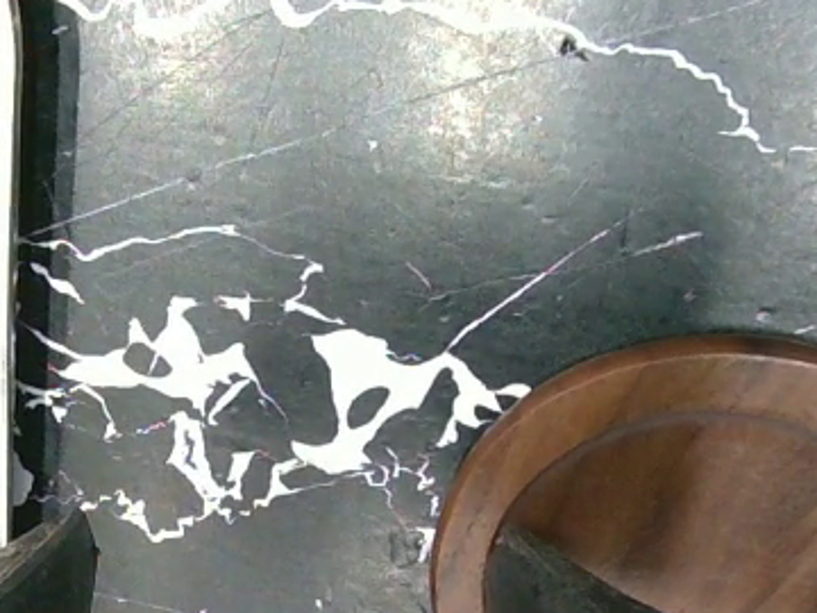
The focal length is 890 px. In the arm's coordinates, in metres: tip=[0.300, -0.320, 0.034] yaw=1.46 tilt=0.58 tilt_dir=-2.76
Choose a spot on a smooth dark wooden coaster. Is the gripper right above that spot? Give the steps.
Smooth dark wooden coaster: pixel (759, 486)
Where the gripper would land: (319, 495)
Offset right in the picture ≈ 0.072 m
Offset up in the picture ≈ 0.015 m
Picture right, in the arm's axes = (cos(yaw), sin(yaw)) = (cos(1.46), sin(1.46)) = (0.111, 0.994)
Picture up, in the arm's axes = (-sin(yaw), cos(yaw)) = (-0.994, 0.111)
Move = offset right · picture right + offset up · picture up = 0.072 · (0.111, 0.994) + 0.015 · (-0.994, 0.111) = (-0.007, 0.073) m
Goal = tip + move = (0.300, -0.320) + (-0.007, 0.073) = (0.293, -0.247) m
Length of the move = √((-0.007)² + 0.073²) = 0.073 m
Lined up (within 0.02 m)? 0.073 ≥ 0.02, so no
